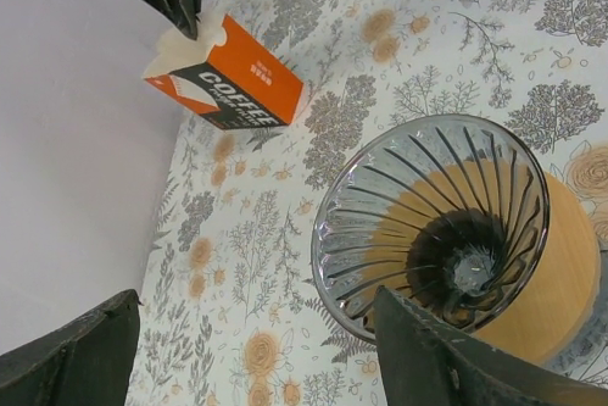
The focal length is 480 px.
Does the orange carton have a width larger than 40 cm? Format: JSON
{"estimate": false}

please estimate depth for the orange carton
(in cm) Format: JSON
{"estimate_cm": 48.8}

